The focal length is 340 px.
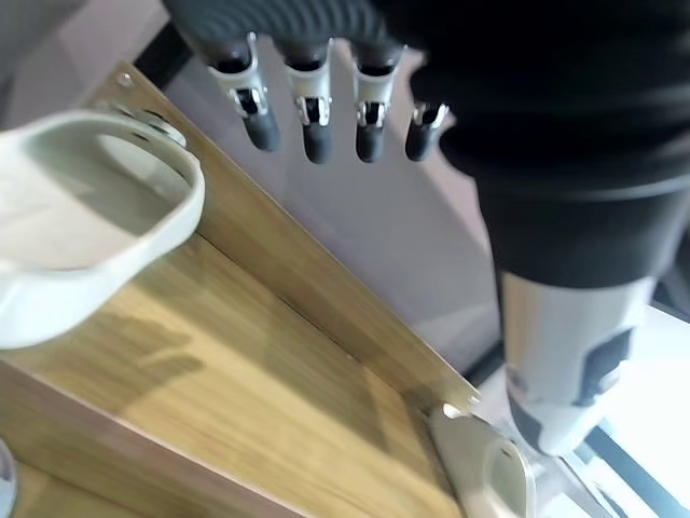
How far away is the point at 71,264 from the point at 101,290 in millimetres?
30

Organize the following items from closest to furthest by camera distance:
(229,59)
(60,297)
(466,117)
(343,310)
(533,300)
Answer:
(466,117)
(533,300)
(229,59)
(60,297)
(343,310)

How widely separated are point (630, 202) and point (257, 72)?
5.01 inches

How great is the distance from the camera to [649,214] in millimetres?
62

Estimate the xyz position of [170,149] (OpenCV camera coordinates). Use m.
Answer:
(-0.128, -0.090, 0.237)

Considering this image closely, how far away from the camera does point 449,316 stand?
661 millimetres

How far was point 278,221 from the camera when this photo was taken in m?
0.392

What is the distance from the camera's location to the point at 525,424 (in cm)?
11.9

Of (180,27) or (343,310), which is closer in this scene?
(180,27)

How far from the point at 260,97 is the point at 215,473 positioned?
19.2cm

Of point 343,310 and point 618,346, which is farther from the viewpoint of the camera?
point 343,310

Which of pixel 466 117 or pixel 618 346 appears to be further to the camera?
pixel 618 346

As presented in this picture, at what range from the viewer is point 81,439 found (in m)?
0.163

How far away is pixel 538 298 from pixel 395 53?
9.4 cm

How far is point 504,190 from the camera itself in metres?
0.067

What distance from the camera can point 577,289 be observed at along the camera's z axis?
76 mm

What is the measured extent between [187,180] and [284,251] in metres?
0.178

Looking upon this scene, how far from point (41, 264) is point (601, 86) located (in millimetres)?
216

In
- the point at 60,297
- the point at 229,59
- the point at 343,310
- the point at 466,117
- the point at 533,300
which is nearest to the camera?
the point at 466,117

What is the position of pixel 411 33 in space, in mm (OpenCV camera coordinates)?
(10, -43, 59)

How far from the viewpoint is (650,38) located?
44 millimetres

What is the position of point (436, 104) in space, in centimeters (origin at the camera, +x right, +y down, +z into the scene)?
(1.7, -3.4, 6.7)

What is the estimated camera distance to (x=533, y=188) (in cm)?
6.2
